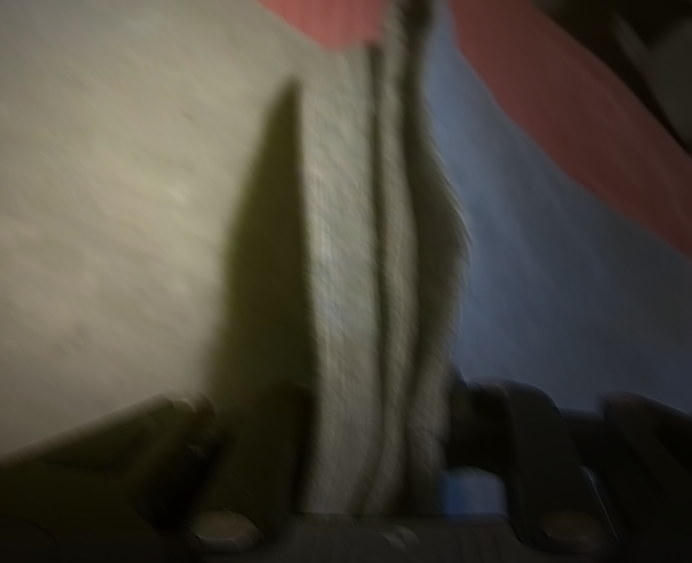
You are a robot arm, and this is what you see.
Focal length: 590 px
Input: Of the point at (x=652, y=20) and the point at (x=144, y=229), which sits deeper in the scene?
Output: The point at (x=652, y=20)
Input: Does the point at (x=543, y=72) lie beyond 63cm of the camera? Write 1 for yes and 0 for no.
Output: 0
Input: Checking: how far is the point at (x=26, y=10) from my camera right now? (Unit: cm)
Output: About 14.7cm
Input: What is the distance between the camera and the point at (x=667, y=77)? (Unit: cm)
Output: About 127.0cm
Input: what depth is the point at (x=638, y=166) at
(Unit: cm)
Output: About 46.2cm
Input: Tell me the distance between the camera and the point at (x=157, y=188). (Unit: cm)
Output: About 15.8cm
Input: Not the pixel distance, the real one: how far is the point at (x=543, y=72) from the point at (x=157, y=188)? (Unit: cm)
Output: About 34.6cm
